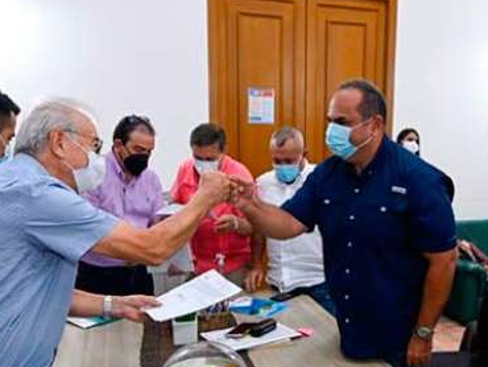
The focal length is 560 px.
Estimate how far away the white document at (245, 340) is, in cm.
196.4
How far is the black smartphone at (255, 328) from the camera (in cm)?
201.6
